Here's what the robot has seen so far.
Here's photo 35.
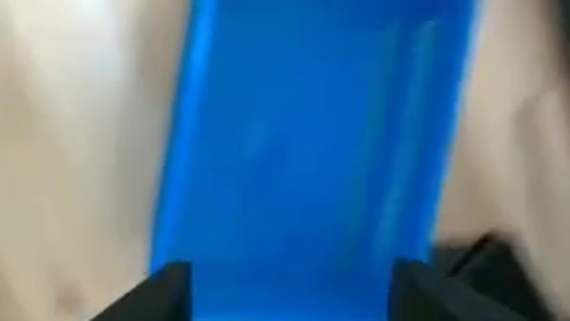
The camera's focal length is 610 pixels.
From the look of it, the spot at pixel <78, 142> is 25.9 centimetres from the camera.
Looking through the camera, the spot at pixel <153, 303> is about 8.4 centimetres away.
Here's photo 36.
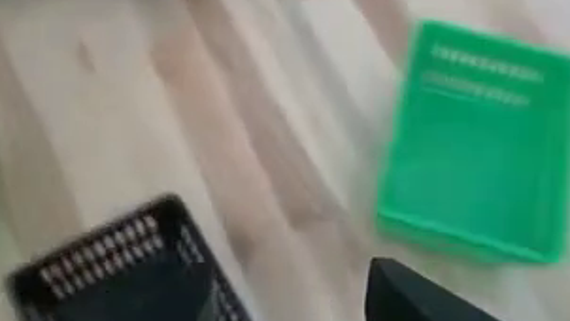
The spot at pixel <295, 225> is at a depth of 42.8 centimetres.
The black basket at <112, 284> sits 39.5 centimetres from the camera.
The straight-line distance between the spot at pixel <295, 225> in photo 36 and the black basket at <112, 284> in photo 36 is 13.1 centimetres.
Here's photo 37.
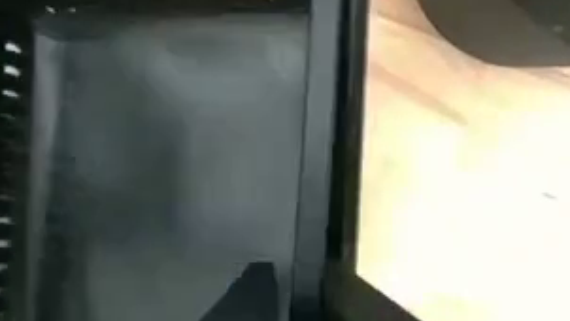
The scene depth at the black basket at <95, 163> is 17.9 centimetres.
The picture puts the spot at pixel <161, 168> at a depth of 17.3 centimetres.
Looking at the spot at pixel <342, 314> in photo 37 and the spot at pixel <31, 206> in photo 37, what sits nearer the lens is the spot at pixel <342, 314> in photo 37.
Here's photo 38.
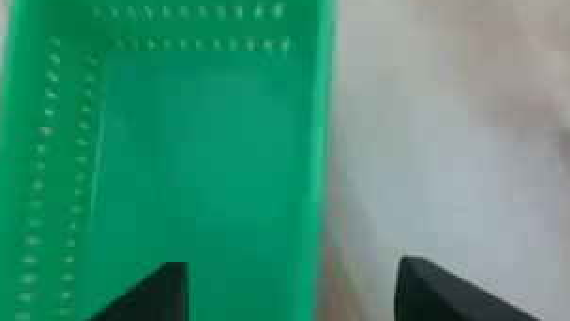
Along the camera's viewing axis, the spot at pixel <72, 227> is 24.1 centimetres out.
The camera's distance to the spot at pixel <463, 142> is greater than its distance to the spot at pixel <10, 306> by 4.4 centimetres.
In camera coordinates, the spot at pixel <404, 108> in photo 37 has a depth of 23.2 centimetres.
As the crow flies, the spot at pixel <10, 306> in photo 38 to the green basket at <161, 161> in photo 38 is 8.7 centimetres.
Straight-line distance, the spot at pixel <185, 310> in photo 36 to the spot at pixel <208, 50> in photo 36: 42.7 centimetres.
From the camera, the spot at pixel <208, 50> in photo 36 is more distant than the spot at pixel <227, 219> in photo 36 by 6.7 centimetres.
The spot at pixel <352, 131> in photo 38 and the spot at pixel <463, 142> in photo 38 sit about 4.4 centimetres from each other.
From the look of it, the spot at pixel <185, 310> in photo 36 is 8.2 centimetres from the camera.
